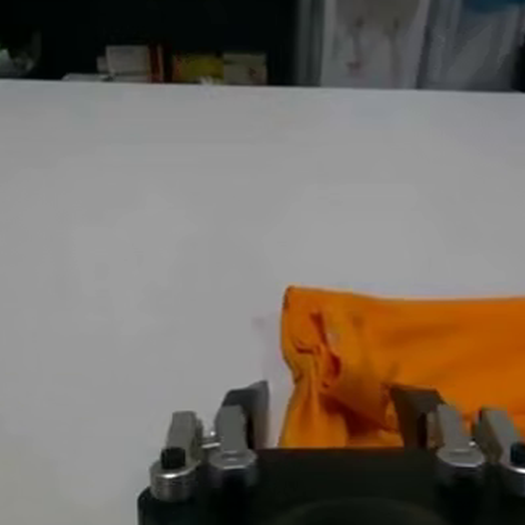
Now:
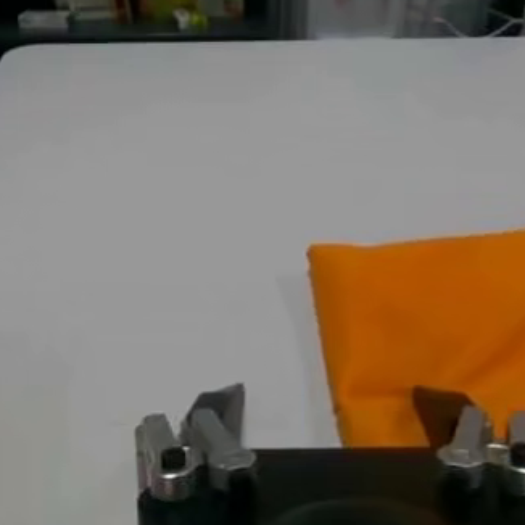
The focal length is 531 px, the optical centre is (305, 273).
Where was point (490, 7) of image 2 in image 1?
[510, 86]
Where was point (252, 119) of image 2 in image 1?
[137, 141]
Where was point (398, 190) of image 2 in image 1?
[231, 202]
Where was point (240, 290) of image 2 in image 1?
[22, 268]
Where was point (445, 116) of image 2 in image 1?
[324, 148]
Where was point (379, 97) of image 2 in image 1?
[270, 130]
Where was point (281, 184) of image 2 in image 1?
[123, 191]
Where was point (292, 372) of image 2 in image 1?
[16, 334]
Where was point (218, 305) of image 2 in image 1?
out of view
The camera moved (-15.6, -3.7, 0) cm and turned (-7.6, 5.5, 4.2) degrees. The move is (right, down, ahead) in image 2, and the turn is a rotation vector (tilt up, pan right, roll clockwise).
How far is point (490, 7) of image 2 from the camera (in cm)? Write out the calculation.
Same point in image 1: (510, 86)
Lens distortion: small
With the camera's turn undone = (510, 86) rotated by (7.6, -5.5, -4.2) degrees = (446, -4)
Shift in x = 446 - 490 = -44 px
Pixels from centre = 446 - 305 = 141 px
Depth = (focal length * move right - pixels from centre * move ahead) / shift = (531 * (-15.6) - 141 * 0) / (-44) = (-8283.6 - 0) / (-44) = -8283.6 / (-44) = 188.3 cm
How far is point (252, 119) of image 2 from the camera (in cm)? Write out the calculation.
Same point in image 1: (137, 141)
Lens distortion: small
With the camera's turn undone = (137, 141) rotated by (7.6, -5.5, -4.2) degrees = (57, 72)
Shift in x = 57 - 252 = -195 px
Pixels from centre = 57 - 305 = -248 px
Depth = (focal length * move right - pixels from centre * move ahead) / shift = (531 * (-15.6) - (-248) * 0) / (-195) = (-8283.6 - 0) / (-195) = -8283.6 / (-195) = 42.5 cm
